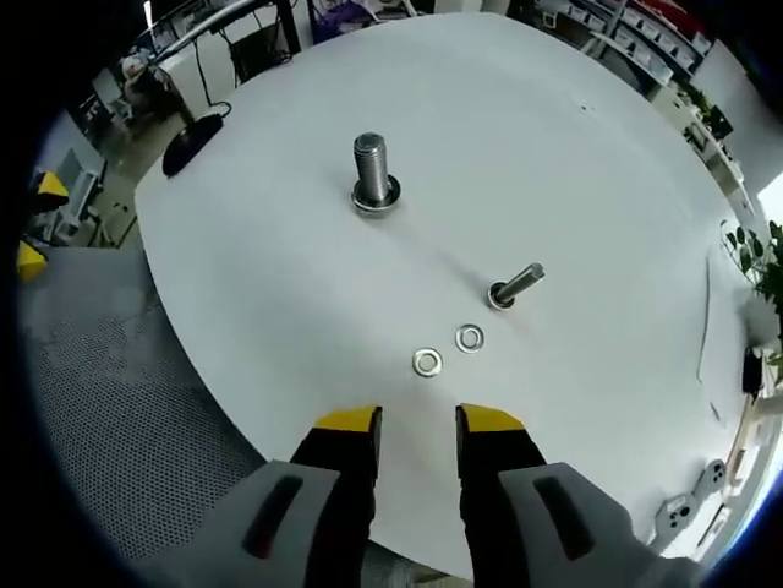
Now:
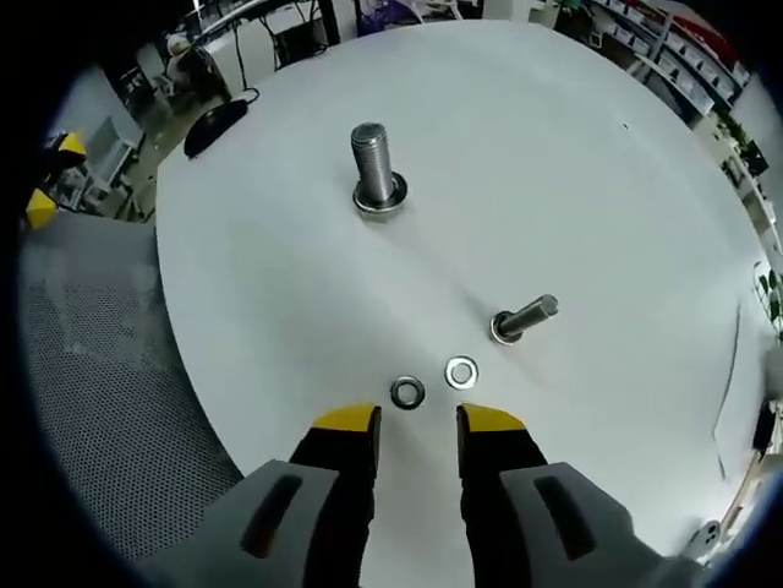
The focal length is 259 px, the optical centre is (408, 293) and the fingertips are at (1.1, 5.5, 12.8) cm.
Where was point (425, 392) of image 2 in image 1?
[440, 360]
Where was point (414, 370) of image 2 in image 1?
[428, 343]
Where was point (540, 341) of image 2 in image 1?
[530, 303]
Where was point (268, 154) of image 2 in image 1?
[254, 166]
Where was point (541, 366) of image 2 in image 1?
[534, 325]
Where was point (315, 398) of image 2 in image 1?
[327, 387]
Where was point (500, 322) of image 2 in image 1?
[496, 292]
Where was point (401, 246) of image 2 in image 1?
[399, 237]
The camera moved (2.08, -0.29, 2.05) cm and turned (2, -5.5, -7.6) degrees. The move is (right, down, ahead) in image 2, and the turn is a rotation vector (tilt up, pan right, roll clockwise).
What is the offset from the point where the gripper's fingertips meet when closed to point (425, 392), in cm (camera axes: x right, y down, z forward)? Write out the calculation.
Match in image 1: (440, 360)
Lens distortion: small
Corrected for the turn = (440, 360) rotated by (-2, 5.5, 7.6) degrees = (456, 376)
Parallax in x = 456 - 425 = 31 px
Pixels from centre = 456 - 408 = 48 px
Depth = (focal length * move right - pixels from centre * move ahead) / parallax = (259 * 2.08 - 48 * 2.05) / 31 = (538.72 - 98.4) / 31 = 440.32 / 31 = 14.2 cm
Right of the camera ~ 0.9 cm
Down from the camera ~ 5.7 cm
Offset = (right, down, depth) - fingertips = (0.9, 5.7, 14.2) - (1.1, 5.5, 12.8) = (-0.2, 0.2, 1.4) cm
If I closed now, would that point be between the fingertips? maybe
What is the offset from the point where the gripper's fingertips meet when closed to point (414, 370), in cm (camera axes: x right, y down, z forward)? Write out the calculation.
Match in image 1: (428, 343)
Lens distortion: small
Corrected for the turn = (428, 343) rotated by (-2, 5.5, 7.6) degrees = (446, 357)
Parallax in x = 446 - 414 = 32 px
Pixels from centre = 446 - 408 = 38 px
Depth = (focal length * move right - pixels from centre * move ahead) / parallax = (259 * 2.08 - 38 * 2.05) / 32 = (538.72 - 77.9) / 32 = 460.82 / 32 = 14.4 cm
Right of the camera = (x - centre x) * depth / focal length = (414 - 408) * 14.4 / 259 = 0.3 cm
Down from the camera = (y - centre y) * depth / focal length = (370 - 293) * 14.4 / 259 = 4.3 cm
Offset = (right, down, depth) - fingertips = (0.3, 4.3, 14.4) - (1.1, 5.5, 12.8) = (-0.8, -1.2, 1.6) cm
If I closed now, would that point be between the fingertips? no
